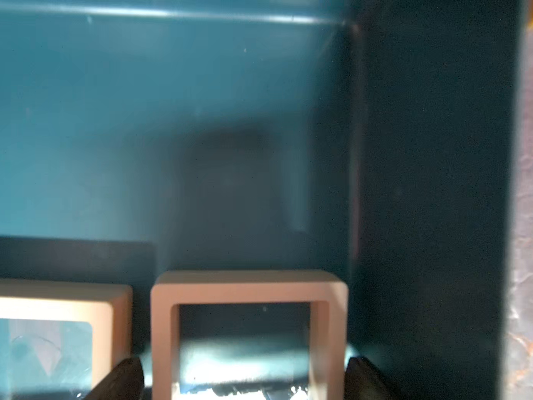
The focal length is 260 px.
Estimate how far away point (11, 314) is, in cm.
8.5
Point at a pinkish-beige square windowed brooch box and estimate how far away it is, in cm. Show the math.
Position in the image: (247, 286)
Edge pixels: (152, 366), (344, 366)
Span in pixels = 344 - 152 = 192 px
True span: about 6.8 cm
Depth = focal length * true span / span in pixels = 260 * 6.8 / 192 = 9.2 cm
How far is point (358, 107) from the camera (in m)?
0.11
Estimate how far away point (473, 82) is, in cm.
6.0
